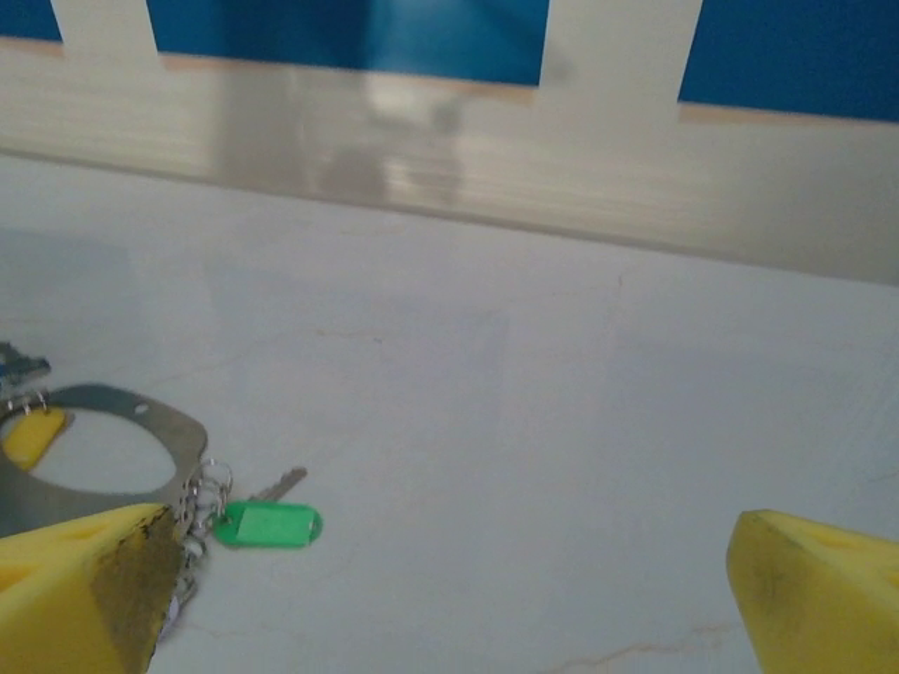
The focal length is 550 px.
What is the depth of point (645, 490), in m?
0.282
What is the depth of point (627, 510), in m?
0.271
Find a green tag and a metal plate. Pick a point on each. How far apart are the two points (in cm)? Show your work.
Green tag: at (247, 523), depth ≈ 25.2 cm
Metal plate: at (33, 504), depth ≈ 25.8 cm
Offset across the image ≈ 10.4 cm
Depth offset = 25.8 - 25.2 = 0.6 cm
Straight-line distance = √(offset across the image² + depth offset²) = √(10.4² + 0.6²) = 10.4 cm
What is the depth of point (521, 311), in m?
0.423
